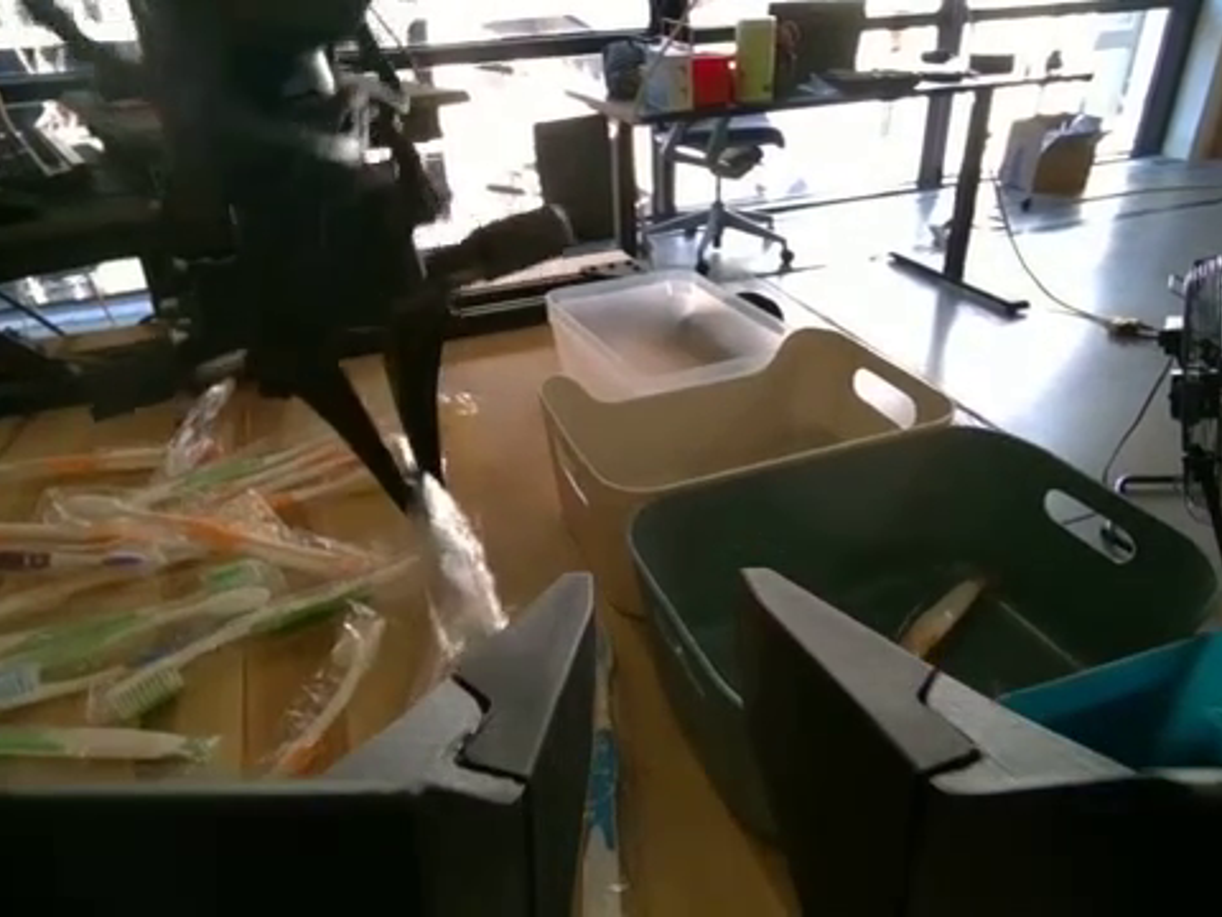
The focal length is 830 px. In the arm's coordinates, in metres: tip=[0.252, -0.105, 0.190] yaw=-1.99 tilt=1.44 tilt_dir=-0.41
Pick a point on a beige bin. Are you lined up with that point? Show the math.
Beige bin: pixel (828, 398)
Going straight down, the gripper lands: below the image
Gap right in the image ≈ 0.124 m
Gap up in the image ≈ 0.390 m
Image right, in the arm's axes = (cos(yaw), sin(yaw)) = (cos(-1.99), sin(-1.99)) = (-0.407, -0.913)
Image up, in the arm's axes = (-sin(yaw), cos(yaw)) = (0.913, -0.407)
Move = gap right · image right + gap up · image up = 0.124 · (-0.407, -0.913) + 0.390 · (0.913, -0.407) = (0.306, -0.272) m
Goal = tip + move = (0.252, -0.105) + (0.306, -0.272) = (0.558, -0.377) m
Distance to move = √(0.306² + (-0.272)²) = 0.409 m
Lined up (within 0.02 m)? 0.409 ≥ 0.02, so no
